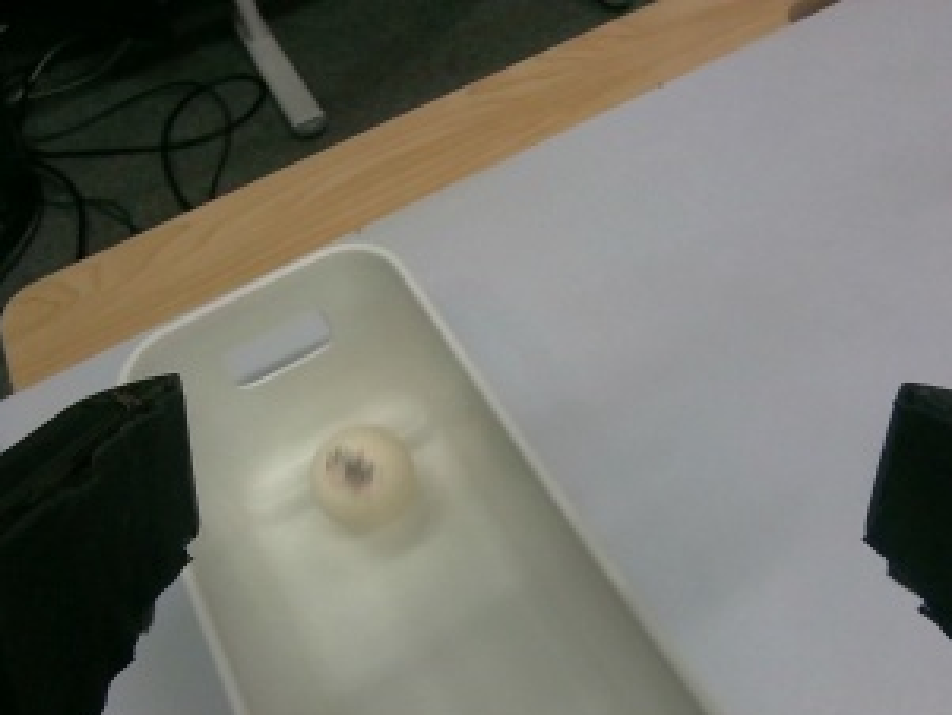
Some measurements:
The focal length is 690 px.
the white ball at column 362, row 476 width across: 4 cm
